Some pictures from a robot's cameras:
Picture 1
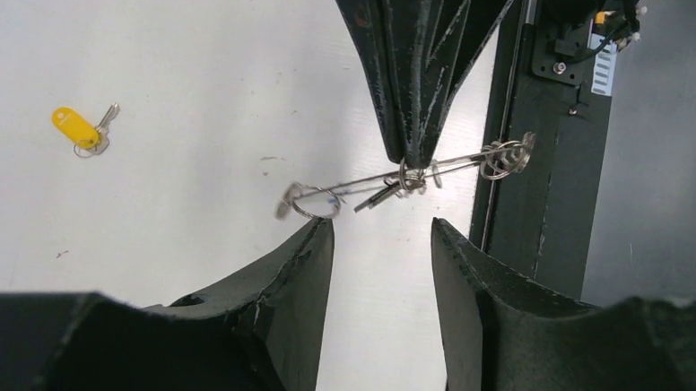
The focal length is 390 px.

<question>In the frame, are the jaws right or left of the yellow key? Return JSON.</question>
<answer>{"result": "right"}</answer>
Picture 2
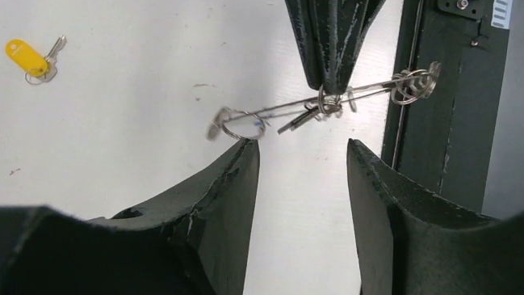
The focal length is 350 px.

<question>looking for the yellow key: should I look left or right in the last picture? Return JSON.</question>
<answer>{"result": "left"}</answer>
